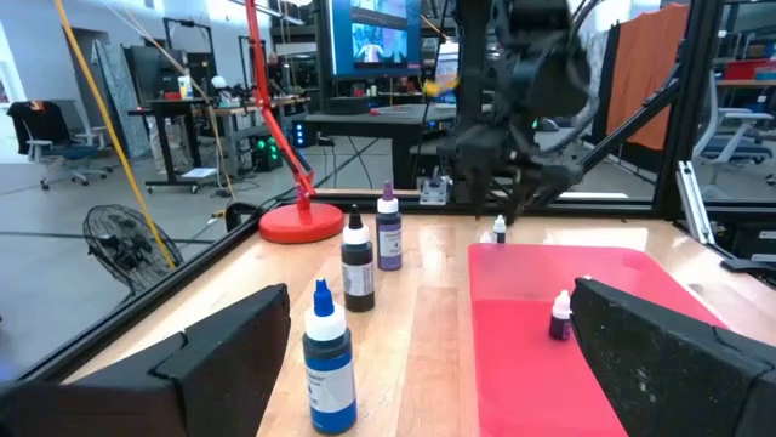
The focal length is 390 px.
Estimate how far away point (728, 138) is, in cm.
295.6
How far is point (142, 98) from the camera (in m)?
3.527
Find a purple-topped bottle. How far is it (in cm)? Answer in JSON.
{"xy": [389, 217], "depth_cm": 51.5}
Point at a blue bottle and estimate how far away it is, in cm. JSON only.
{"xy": [327, 346], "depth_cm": 26.6}
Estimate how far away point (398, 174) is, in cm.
119.4
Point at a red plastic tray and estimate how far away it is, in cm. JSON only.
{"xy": [540, 395], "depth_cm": 32.5}
